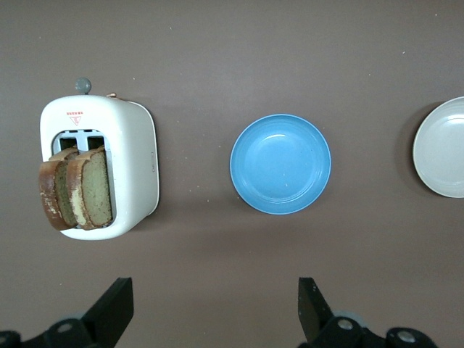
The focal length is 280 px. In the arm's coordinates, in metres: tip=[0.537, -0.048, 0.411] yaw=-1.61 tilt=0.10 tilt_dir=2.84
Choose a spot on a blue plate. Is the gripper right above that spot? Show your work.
Blue plate: pixel (280, 152)
Going straight down, the gripper lands at: (234, 172)
Offset right in the picture ≈ 0.094 m
Offset up in the picture ≈ 0.037 m
Picture right, in the arm's axes = (cos(yaw), sin(yaw)) = (cos(-1.61), sin(-1.61)) = (-0.039, -0.999)
Picture up, in the arm's axes = (-sin(yaw), cos(yaw)) = (0.999, -0.039)
Move = offset right · picture right + offset up · picture up = 0.094 · (-0.039, -0.999) + 0.037 · (0.999, -0.039) = (0.033, -0.095) m
Goal = tip + move = (0.537, -0.048) + (0.033, -0.095) = (0.570, -0.143) m
Length of the move = √(0.033² + (-0.095)²) = 0.101 m
Lined up (within 0.02 m)? 0.101 ≥ 0.02, so no
